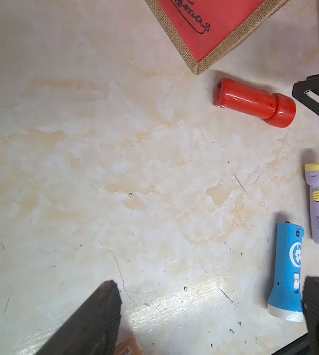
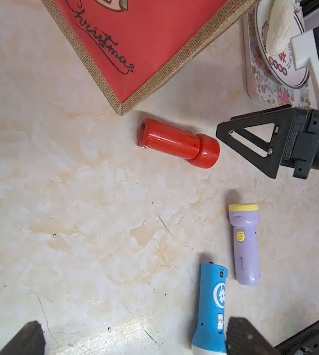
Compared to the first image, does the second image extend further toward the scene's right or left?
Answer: right
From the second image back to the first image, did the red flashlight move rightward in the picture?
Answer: yes
